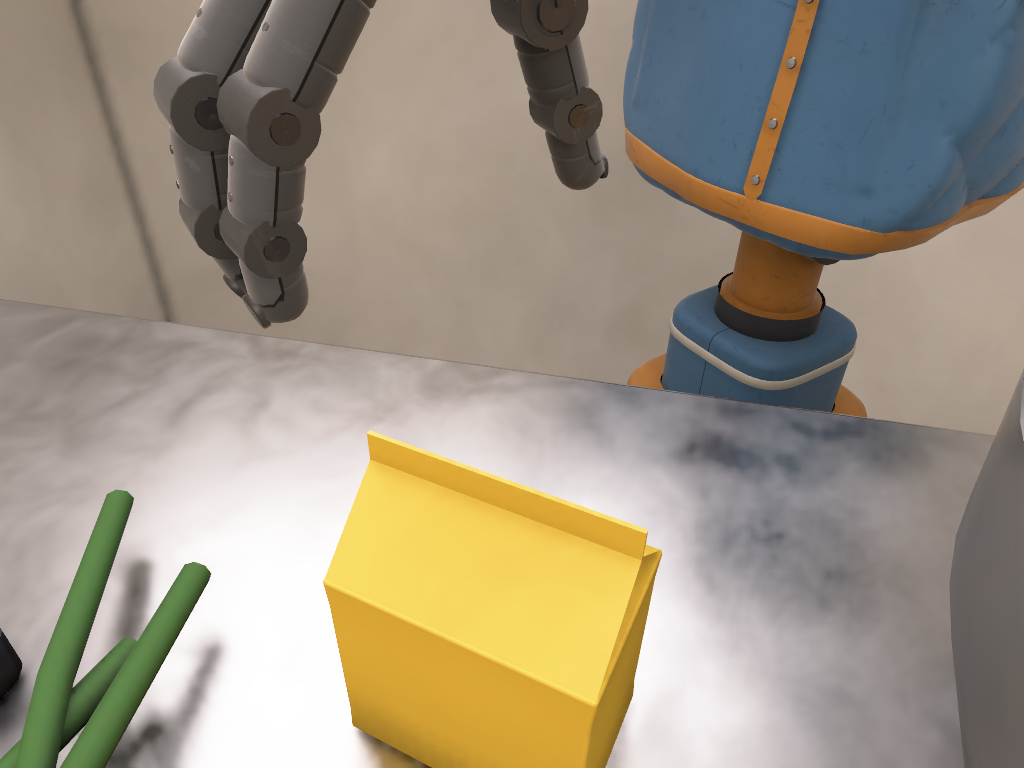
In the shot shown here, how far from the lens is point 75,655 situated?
34.1 cm

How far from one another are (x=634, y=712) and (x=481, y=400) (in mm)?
271

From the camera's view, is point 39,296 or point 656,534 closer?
point 656,534

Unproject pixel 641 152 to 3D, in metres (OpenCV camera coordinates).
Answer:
(0.144, -0.257, 0.818)

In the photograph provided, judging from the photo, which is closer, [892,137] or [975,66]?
[975,66]

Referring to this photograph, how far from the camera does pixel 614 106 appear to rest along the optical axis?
1514 millimetres

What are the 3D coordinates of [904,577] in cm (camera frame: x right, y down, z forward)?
(23.7, 11.7, 44.5)

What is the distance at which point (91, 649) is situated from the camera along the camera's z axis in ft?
1.299

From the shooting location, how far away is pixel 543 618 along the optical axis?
0.886ft

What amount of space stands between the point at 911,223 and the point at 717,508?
0.332 metres

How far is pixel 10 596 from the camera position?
42.2cm

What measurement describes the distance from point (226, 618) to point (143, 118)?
5.586 ft

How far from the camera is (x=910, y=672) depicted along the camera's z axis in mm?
394

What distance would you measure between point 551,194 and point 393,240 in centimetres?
41.5

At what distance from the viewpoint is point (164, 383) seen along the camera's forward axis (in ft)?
1.935

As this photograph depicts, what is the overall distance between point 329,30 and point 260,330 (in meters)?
2.024

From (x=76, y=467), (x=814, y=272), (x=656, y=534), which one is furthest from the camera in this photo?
(x=814, y=272)

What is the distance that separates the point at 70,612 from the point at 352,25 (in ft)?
1.081

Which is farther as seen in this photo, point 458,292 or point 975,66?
point 458,292

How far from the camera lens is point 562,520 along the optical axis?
27.3 centimetres

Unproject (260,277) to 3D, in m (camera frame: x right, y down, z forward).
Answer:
(-0.059, -0.025, 0.174)

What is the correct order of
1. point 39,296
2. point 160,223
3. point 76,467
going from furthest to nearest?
point 160,223 > point 39,296 > point 76,467

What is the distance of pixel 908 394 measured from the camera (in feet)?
5.750
